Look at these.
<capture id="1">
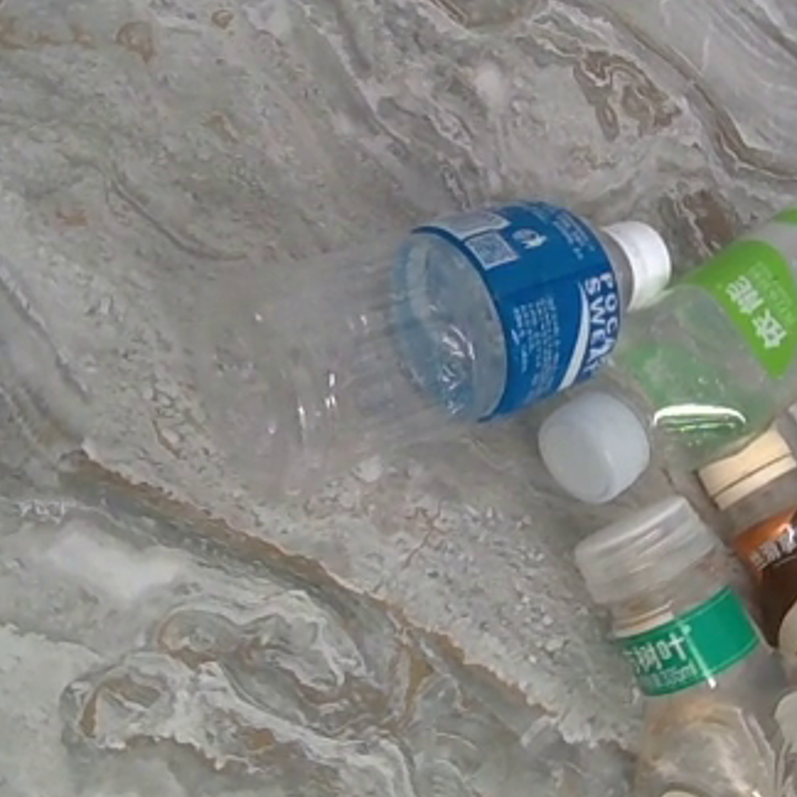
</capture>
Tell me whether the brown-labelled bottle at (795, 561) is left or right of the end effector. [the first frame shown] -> right
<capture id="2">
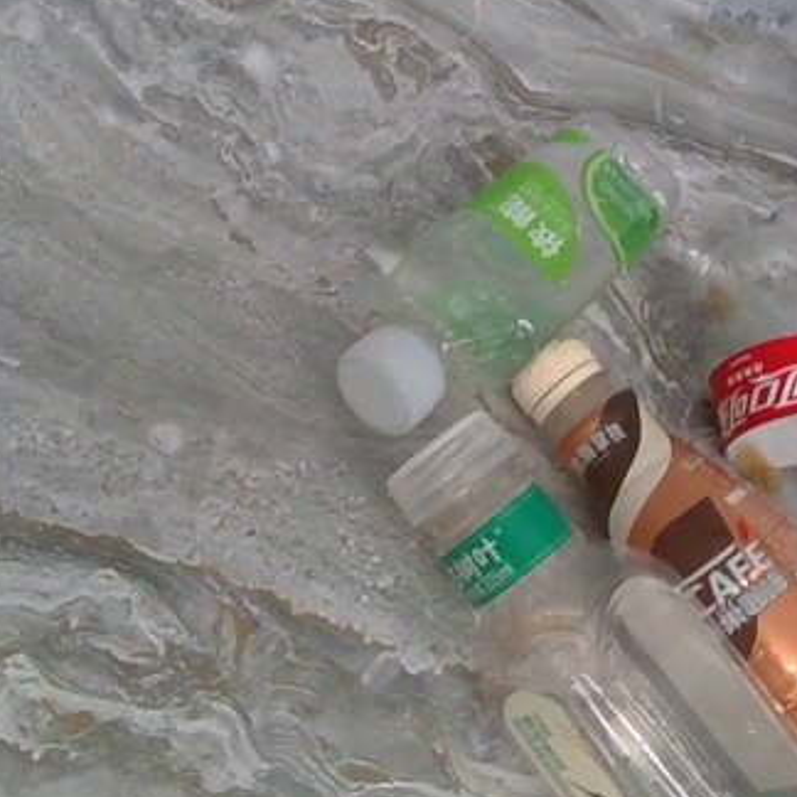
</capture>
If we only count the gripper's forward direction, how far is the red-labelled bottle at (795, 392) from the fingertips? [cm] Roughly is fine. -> about 23 cm
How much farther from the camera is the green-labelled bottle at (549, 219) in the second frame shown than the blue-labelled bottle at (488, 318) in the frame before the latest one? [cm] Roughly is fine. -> 6 cm
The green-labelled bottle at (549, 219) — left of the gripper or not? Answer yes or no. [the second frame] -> no
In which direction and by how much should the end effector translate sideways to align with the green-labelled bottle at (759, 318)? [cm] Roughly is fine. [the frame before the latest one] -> right 11 cm
